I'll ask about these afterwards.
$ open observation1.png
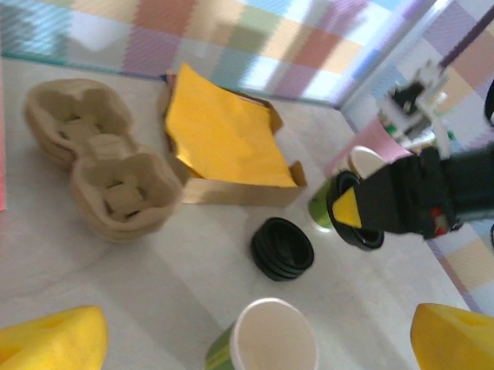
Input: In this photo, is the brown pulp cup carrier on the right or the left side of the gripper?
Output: Left.
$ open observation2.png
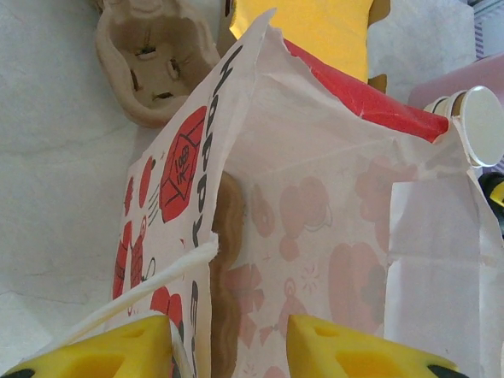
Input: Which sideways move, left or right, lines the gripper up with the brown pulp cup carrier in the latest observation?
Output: Left.
